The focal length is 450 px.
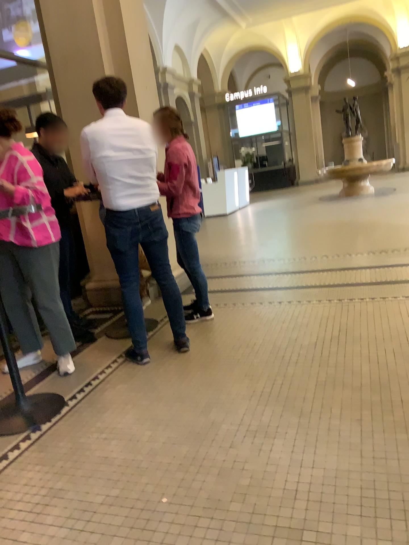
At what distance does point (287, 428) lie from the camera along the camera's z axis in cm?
200

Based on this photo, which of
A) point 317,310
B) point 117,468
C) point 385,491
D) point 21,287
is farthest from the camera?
point 317,310

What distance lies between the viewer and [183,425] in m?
2.15

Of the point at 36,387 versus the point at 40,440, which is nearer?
the point at 40,440

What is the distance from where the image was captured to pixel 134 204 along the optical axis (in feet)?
9.20

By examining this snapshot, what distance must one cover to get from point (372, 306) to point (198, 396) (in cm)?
164

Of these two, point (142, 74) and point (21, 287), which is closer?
point (21, 287)

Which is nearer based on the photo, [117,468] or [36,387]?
[117,468]

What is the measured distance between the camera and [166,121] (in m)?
3.23

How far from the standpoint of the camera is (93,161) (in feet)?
8.97

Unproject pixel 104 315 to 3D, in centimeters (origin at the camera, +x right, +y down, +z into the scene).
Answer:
(-90, 39, 405)

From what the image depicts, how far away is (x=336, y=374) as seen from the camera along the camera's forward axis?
2412 millimetres

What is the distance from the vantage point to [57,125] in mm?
3398

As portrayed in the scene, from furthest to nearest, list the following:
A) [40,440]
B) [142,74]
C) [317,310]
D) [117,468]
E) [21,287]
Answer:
[142,74] > [317,310] > [21,287] > [40,440] > [117,468]

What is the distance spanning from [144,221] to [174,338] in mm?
807

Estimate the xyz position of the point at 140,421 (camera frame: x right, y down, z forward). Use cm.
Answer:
(-32, 74, 224)

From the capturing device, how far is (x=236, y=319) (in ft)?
11.5

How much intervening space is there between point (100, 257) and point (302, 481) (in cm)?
340

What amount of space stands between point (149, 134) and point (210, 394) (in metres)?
1.61

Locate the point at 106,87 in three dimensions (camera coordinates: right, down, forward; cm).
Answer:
(-59, -111, 273)

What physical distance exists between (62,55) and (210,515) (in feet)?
13.2

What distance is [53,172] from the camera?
3.36 meters

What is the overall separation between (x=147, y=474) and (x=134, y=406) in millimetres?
597
